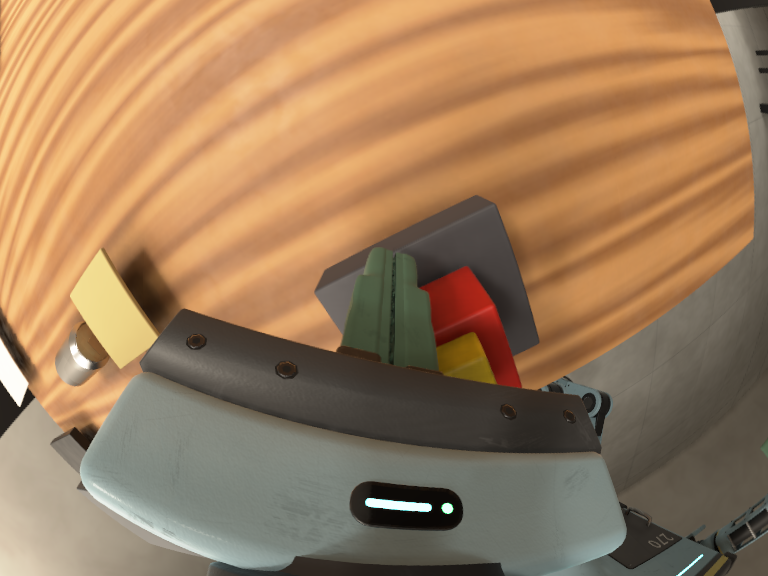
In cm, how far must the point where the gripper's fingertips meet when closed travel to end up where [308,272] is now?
12.8

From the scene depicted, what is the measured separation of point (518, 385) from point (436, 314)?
0.06 m

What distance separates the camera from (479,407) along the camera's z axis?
63 millimetres

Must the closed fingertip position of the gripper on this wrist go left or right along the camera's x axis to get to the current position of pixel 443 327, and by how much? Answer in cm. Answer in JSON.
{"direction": "right", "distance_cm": 2.4}

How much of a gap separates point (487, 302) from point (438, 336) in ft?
0.09

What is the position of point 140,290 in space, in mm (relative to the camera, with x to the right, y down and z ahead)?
(-273, 3, 268)

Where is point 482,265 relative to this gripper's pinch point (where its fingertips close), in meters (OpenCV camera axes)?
(0.056, -0.003, 0.023)

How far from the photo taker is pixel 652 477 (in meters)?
1.96

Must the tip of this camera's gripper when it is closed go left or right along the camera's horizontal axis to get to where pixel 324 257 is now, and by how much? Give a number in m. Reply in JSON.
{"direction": "left", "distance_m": 0.053}

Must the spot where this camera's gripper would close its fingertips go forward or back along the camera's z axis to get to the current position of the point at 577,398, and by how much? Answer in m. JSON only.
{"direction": "back", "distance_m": 0.080}

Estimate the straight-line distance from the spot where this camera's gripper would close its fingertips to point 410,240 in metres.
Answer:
0.03

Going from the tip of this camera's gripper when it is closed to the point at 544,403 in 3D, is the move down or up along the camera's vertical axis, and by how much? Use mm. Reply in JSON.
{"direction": "down", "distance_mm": 40}

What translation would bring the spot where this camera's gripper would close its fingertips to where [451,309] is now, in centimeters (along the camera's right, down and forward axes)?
(2.9, 2.0, -1.2)

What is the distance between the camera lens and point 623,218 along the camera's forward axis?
0.24 m

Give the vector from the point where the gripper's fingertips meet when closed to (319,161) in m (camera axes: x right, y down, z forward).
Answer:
(-0.053, -0.089, 0.070)

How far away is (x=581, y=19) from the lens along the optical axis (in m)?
0.16

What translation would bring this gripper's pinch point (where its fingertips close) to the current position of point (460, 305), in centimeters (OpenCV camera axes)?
(3.3, 1.8, -1.3)

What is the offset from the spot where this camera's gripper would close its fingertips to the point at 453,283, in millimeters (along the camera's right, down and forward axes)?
(34, 8, 8)

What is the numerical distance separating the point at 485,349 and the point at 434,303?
0.04 m

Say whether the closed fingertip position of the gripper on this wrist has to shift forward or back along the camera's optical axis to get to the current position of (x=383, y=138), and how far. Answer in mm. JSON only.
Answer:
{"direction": "forward", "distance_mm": 63}
